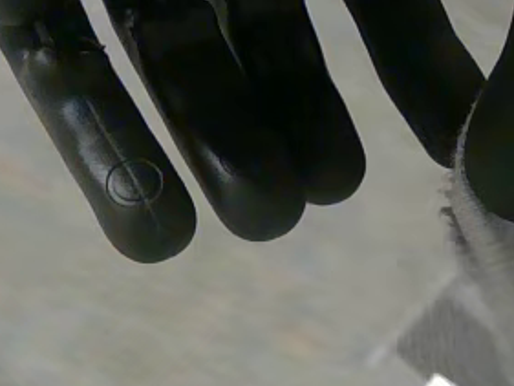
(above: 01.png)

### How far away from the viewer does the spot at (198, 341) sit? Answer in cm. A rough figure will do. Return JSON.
{"result_cm": 62}

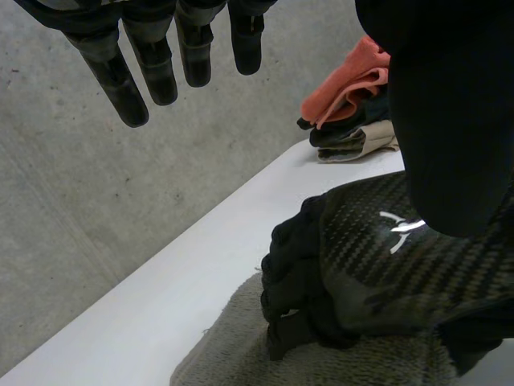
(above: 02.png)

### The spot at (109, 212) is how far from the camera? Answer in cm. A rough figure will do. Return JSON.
{"result_cm": 64}

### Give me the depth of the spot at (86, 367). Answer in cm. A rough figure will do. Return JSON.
{"result_cm": 42}

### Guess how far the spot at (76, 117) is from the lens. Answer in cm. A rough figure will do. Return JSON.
{"result_cm": 60}

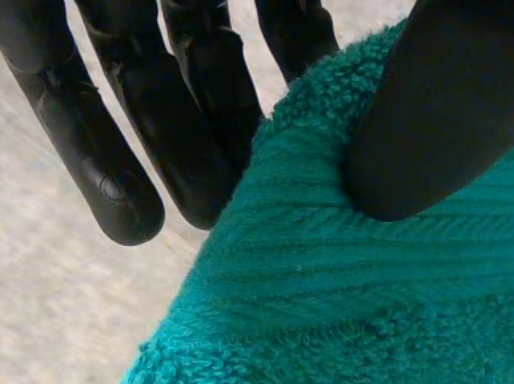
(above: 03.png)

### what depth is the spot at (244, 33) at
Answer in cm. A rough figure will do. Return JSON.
{"result_cm": 80}

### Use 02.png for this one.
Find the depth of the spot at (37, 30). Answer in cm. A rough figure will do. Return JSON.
{"result_cm": 57}

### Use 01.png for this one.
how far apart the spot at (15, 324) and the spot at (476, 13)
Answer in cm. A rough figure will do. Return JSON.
{"result_cm": 47}

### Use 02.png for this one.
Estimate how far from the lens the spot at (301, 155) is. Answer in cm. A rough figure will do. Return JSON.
{"result_cm": 83}

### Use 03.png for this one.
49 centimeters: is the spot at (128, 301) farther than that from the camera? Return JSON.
{"result": true}

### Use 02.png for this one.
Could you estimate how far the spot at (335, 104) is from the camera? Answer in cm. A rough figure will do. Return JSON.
{"result_cm": 58}

